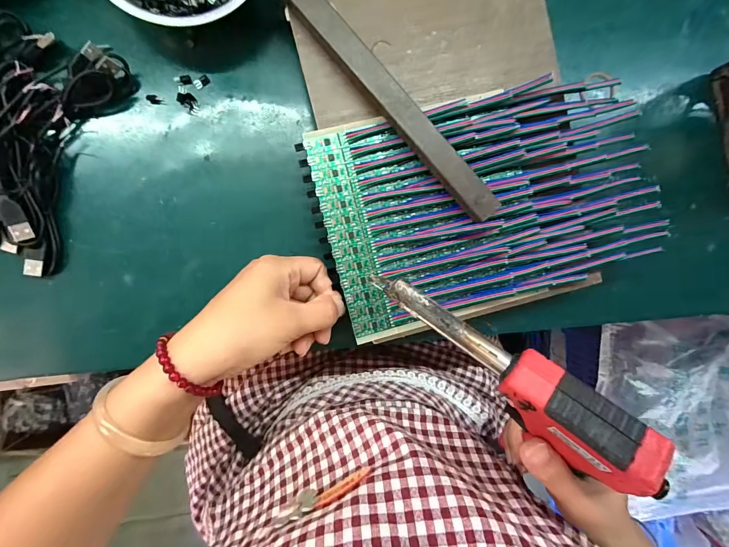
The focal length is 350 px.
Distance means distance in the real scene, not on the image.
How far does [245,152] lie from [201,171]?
0.039m

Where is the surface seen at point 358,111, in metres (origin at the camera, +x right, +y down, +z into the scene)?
(-0.004, -0.124, 0.270)

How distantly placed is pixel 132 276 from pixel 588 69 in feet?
1.425

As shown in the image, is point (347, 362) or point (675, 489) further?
point (675, 489)

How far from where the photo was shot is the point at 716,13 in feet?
1.086

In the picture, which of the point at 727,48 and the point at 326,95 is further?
the point at 727,48

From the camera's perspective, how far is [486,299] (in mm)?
280

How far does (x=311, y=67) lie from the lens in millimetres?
264

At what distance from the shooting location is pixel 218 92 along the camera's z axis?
289mm

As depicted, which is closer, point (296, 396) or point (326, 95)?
point (326, 95)

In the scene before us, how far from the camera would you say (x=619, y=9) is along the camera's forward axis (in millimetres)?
323

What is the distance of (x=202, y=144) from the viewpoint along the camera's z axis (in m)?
0.289

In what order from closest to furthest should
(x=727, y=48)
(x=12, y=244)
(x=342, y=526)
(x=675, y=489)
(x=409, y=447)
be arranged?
(x=342, y=526) < (x=409, y=447) < (x=12, y=244) < (x=727, y=48) < (x=675, y=489)

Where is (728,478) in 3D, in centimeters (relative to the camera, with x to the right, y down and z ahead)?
(73.0, 41.1, 70.7)

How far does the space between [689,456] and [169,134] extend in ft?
3.312

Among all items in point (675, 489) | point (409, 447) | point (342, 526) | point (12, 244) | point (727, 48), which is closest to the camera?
point (342, 526)

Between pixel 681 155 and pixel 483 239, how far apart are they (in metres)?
0.247

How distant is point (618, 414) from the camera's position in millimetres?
181

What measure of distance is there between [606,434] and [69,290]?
374 millimetres

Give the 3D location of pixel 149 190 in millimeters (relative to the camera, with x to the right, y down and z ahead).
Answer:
(-174, -67, 286)

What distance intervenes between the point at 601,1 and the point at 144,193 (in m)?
0.438

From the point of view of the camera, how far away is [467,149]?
0.276 metres

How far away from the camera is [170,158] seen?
288 mm
